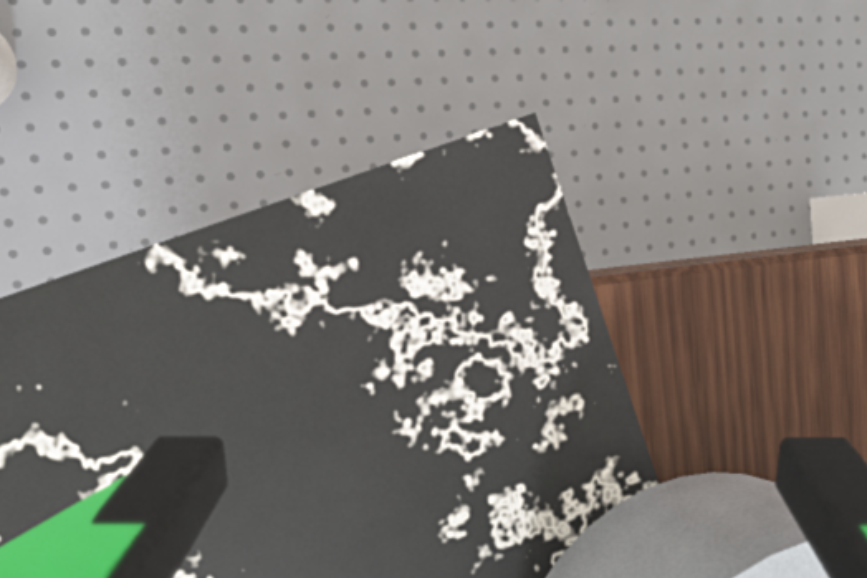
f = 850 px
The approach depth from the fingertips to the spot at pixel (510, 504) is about 64 mm.
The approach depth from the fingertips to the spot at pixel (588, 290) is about 82 mm.
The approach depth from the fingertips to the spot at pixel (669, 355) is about 85 mm.
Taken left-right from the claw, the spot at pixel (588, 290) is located 20 mm right.
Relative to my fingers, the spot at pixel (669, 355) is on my right.
